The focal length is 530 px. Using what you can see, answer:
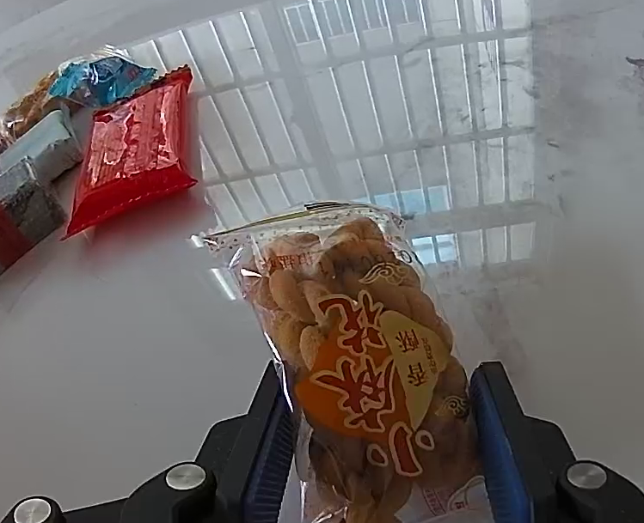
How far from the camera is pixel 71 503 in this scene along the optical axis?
0.450 ft

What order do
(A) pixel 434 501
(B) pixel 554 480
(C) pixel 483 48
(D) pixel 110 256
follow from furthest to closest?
(C) pixel 483 48 > (D) pixel 110 256 > (A) pixel 434 501 > (B) pixel 554 480

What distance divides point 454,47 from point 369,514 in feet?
0.691

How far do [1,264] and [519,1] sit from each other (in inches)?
11.66

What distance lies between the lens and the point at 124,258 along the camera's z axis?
19.8cm

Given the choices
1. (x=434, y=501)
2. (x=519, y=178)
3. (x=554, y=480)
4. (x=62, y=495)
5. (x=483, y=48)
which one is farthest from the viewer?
(x=483, y=48)

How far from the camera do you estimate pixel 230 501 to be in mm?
73

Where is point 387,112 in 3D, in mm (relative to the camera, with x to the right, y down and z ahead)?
(26, -61, 210)

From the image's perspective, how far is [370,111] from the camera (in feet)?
0.702

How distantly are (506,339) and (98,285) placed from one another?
0.149 m

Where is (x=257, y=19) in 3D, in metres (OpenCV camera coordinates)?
(-0.045, -0.155, 0.316)

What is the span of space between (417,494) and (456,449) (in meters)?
0.012

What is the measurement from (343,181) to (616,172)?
0.098m

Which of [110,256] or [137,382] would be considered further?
[110,256]

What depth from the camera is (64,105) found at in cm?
28.4

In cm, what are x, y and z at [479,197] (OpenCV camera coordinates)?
(5.2, -2.1, 16.8)

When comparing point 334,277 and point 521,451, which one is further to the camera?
point 334,277

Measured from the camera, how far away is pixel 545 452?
7.9cm

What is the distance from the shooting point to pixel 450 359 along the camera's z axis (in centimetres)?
10.8

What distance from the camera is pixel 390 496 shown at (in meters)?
0.095

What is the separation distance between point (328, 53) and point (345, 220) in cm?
16.3

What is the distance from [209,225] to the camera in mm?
196
